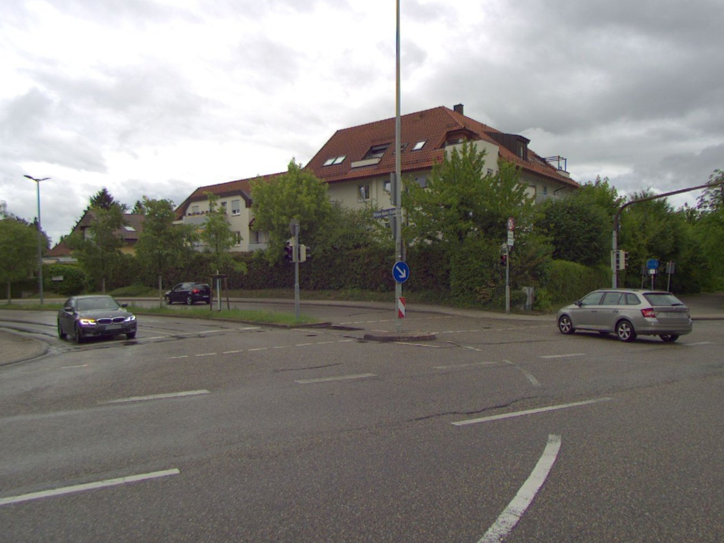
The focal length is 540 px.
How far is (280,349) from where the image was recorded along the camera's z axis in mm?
11909

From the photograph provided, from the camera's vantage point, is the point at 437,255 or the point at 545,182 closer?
the point at 437,255

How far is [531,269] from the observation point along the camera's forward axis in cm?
2905

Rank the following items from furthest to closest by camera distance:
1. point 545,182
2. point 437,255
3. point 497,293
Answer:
point 545,182 → point 437,255 → point 497,293

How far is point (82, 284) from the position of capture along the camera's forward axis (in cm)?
5727

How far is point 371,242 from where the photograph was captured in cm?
3293

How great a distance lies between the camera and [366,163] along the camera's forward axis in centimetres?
4107

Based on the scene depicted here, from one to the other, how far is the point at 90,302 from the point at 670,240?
174 feet

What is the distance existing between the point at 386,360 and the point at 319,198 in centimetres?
2855

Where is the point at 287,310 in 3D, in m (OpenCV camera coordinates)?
(-2.83, 1.43, 20.20)

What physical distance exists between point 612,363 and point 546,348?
188cm

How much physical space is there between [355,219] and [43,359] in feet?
88.0

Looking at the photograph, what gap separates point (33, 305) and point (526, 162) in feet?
120

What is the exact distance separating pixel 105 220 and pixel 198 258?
12004 millimetres

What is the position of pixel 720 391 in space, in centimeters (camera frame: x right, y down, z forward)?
(490, 159, 790)

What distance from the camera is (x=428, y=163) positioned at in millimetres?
37699

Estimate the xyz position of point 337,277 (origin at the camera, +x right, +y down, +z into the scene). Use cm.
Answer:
(-168, 38, 3538)

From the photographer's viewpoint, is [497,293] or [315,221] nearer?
[497,293]

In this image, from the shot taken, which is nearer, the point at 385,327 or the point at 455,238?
the point at 385,327

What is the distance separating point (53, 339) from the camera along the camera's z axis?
1608 centimetres

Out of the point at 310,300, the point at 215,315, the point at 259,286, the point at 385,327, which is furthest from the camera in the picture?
the point at 259,286

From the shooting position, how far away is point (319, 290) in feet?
116

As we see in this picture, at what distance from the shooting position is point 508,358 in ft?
35.2
